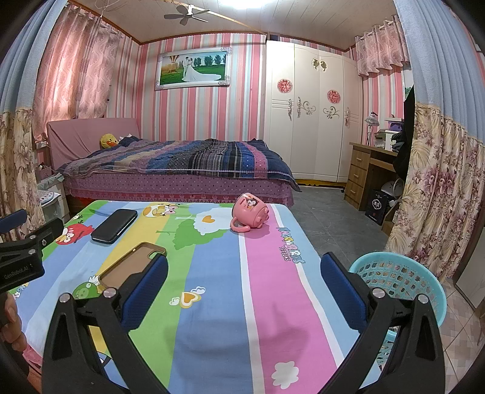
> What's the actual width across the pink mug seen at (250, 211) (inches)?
3.2 inches
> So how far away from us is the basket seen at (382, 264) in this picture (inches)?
13.0 inches
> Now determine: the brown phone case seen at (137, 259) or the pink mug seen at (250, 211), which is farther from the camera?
The pink mug
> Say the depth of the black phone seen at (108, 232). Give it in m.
0.372 meters
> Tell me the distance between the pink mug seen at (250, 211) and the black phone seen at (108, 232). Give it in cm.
36.3 centimeters
